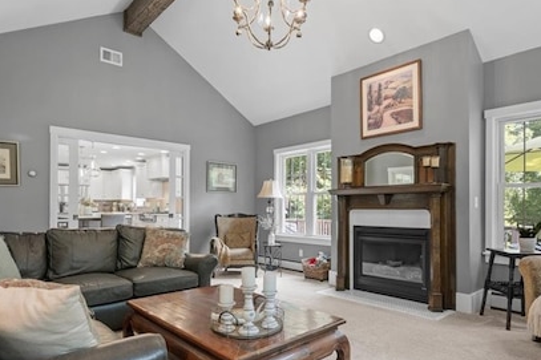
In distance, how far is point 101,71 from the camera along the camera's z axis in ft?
17.2

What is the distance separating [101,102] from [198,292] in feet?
11.5

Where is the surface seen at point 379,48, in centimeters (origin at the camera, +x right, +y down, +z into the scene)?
(130, -155, 455)

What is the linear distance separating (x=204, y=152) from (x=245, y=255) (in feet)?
6.39

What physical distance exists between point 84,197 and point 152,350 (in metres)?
5.43

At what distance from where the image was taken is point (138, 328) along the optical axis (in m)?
2.50

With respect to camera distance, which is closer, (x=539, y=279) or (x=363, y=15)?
(x=539, y=279)

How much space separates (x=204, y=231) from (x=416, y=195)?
3607mm

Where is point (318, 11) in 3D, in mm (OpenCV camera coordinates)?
(564, -1964, 4533)

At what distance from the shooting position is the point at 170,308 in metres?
2.43

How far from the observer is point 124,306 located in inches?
122

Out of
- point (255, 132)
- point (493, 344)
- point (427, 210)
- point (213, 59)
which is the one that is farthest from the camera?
point (255, 132)

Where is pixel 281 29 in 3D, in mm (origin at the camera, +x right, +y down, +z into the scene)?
(139, -1929, 4990)

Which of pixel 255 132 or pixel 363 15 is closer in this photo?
pixel 363 15

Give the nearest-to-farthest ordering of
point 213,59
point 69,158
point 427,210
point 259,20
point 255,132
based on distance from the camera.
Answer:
1. point 259,20
2. point 427,210
3. point 69,158
4. point 213,59
5. point 255,132

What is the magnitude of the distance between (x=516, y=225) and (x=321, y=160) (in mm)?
3000

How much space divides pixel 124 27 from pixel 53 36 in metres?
0.97

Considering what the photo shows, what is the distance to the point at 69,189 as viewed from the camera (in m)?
4.96

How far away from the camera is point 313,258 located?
5625mm

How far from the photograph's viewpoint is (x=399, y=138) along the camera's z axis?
445 cm

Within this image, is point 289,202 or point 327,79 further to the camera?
point 289,202

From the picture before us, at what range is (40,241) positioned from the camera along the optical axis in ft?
10.9

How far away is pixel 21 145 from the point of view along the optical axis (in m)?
4.54
